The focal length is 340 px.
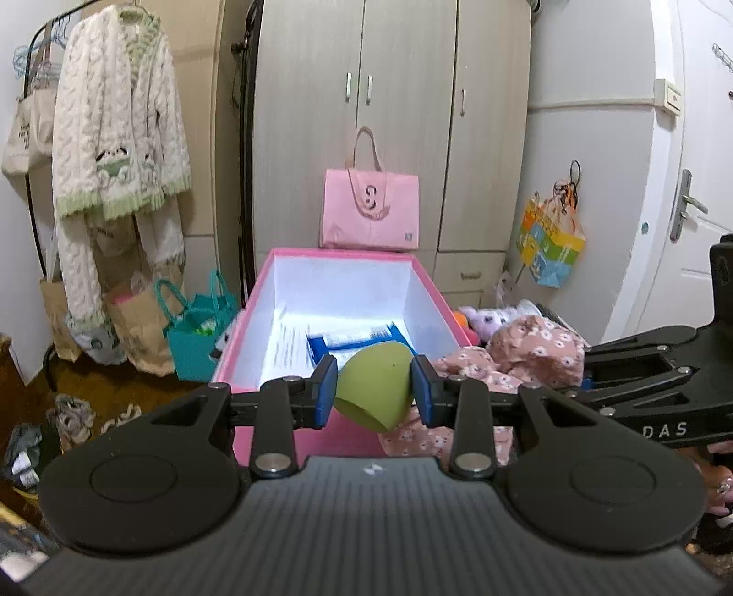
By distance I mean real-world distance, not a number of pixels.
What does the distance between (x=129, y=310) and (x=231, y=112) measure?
85.5cm

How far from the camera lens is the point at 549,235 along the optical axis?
3.197 ft

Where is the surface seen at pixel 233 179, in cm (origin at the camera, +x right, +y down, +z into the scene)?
(-56.6, -43.2, 129.8)

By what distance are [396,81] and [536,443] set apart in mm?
1213

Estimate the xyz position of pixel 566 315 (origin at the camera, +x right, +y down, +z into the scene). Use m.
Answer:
(0.670, 0.107, 1.029)

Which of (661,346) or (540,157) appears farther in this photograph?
(540,157)

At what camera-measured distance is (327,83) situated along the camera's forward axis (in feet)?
3.245

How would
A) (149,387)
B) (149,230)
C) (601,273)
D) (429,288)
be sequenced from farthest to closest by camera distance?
(149,387) > (149,230) > (601,273) > (429,288)

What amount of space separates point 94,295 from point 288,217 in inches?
27.52

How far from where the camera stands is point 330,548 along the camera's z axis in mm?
39

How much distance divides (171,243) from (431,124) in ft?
3.443

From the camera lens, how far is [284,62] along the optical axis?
929 millimetres

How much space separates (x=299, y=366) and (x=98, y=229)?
120.9cm

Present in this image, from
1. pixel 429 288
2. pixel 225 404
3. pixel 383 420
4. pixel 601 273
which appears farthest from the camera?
pixel 601 273

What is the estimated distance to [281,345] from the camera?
0.439m

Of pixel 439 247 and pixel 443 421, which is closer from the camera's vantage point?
pixel 443 421

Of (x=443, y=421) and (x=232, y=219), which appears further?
(x=232, y=219)

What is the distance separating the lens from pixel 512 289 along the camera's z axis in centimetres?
138.5

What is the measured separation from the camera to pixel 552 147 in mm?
1083

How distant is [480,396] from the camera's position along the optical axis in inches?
3.68

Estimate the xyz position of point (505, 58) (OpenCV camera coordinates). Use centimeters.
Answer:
(53.1, -88.0, 105.0)

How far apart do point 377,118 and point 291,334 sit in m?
0.890

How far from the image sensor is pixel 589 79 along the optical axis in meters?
0.804
